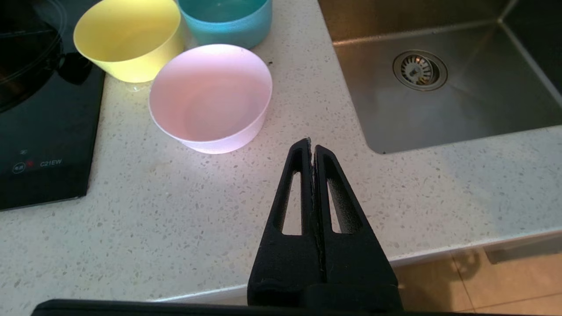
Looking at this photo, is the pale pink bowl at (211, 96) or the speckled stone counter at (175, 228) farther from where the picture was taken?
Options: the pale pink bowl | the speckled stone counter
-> the pale pink bowl
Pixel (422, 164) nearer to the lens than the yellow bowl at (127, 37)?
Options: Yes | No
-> Yes
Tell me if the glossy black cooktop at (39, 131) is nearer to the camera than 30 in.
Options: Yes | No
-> Yes
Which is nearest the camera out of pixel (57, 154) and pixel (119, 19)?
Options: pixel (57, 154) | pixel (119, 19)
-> pixel (57, 154)
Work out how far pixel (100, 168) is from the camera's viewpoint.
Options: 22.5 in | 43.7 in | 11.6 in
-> 11.6 in
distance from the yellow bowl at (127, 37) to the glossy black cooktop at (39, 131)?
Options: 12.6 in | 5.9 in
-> 5.9 in
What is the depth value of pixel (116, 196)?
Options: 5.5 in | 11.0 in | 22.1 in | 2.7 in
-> 11.0 in
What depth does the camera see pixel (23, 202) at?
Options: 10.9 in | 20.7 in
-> 10.9 in
